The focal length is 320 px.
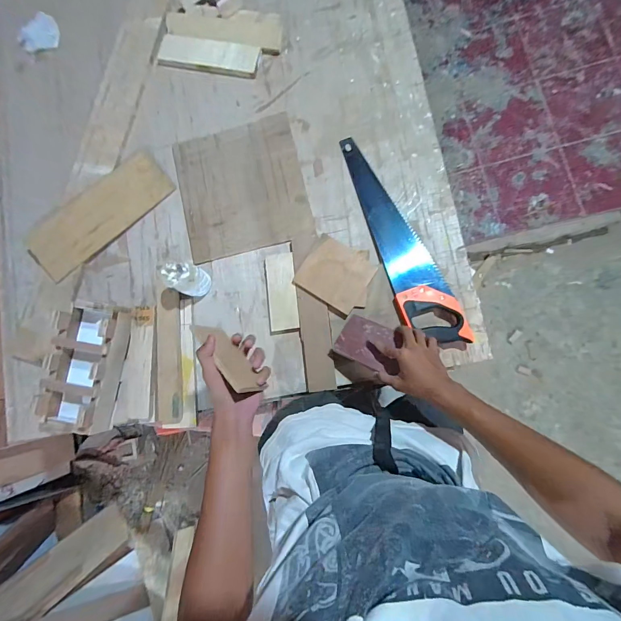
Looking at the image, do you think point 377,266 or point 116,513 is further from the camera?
point 116,513

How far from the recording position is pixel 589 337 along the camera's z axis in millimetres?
1260

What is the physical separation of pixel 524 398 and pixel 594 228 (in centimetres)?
70.7

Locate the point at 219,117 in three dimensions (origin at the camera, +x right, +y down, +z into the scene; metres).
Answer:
(-0.224, -0.476, 0.781)

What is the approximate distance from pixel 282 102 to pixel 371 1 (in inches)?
12.75

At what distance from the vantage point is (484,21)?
1299 millimetres

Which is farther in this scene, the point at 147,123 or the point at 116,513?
the point at 116,513

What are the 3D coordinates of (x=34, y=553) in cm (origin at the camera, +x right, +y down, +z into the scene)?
(-106.7, 94.1, 122.5)

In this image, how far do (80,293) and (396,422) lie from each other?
78.3cm

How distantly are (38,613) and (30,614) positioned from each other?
34 millimetres

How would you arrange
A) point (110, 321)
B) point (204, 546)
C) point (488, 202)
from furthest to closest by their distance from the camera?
point (488, 202), point (110, 321), point (204, 546)

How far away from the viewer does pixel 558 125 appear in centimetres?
122.3

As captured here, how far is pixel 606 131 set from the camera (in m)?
1.178

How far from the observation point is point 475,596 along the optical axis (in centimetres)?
19.5

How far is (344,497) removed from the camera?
0.338 meters

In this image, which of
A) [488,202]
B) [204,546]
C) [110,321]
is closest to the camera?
[204,546]

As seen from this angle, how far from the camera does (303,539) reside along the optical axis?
0.987 ft

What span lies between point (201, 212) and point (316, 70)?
44.6 cm

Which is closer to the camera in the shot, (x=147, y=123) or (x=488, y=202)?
(x=147, y=123)

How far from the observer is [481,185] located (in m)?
1.251

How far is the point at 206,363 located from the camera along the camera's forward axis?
43.4 cm

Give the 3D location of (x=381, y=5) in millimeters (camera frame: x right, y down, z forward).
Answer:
(169, -732, 760)

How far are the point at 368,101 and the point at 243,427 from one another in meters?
0.756
